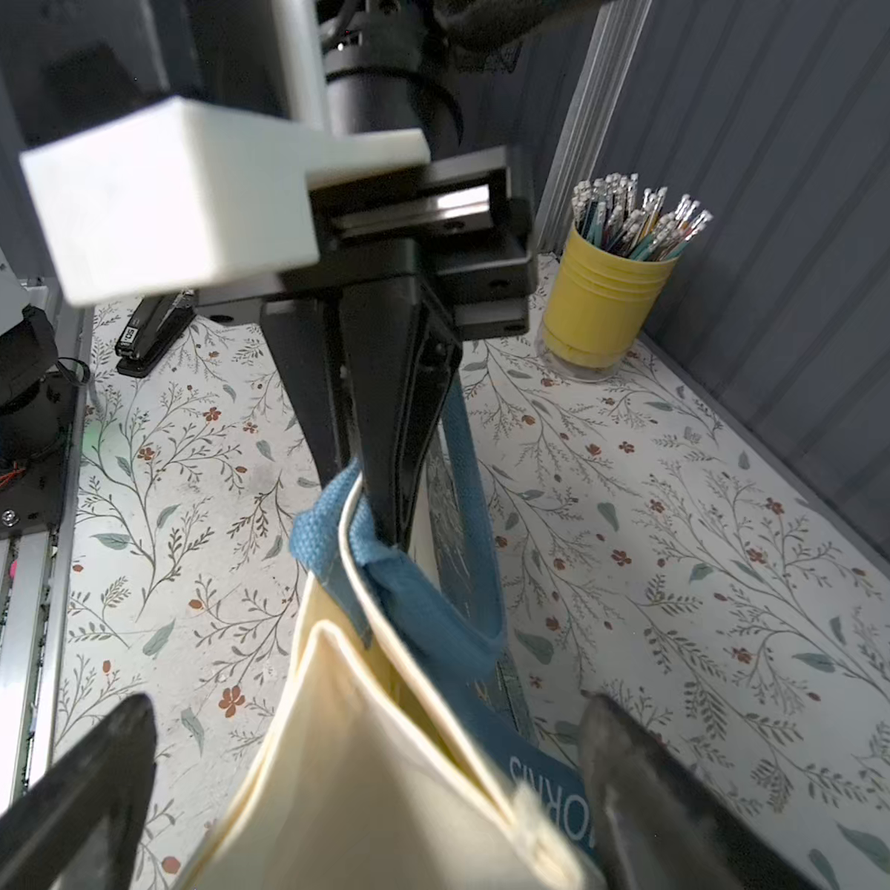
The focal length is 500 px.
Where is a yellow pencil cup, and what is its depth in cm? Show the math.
Location: (604, 288)
Edges: (581, 378), (620, 256)
Apparent size = √((620 - 581)² + (378 - 256)²) = 128 px
Physical size ≈ 14.4 cm
Distance = focal length × physical size / apparent size = 500 × 14.4 / 128 = 56.2 cm
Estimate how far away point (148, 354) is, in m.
0.58
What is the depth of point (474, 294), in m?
0.14
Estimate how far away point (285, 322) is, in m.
0.14
